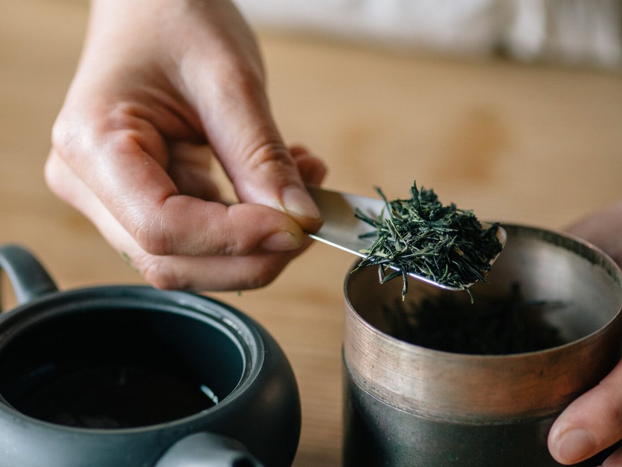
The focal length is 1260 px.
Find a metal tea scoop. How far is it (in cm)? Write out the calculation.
Position in the image: (353, 226)
Edges: (307, 190), (490, 265)
Span in the image = √((490 - 307)² + (265 - 190)²) = 198 px
Physical span ≈ 6.7 cm
Depth = focal length · physical span / span in the image = 1260 · 6.7 / 198 = 42.6 cm
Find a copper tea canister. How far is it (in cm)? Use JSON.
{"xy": [473, 406], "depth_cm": 34.8}
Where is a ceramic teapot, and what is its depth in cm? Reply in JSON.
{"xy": [121, 423], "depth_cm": 38.4}
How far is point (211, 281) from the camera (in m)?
0.422
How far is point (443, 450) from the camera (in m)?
0.358
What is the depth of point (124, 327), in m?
0.410
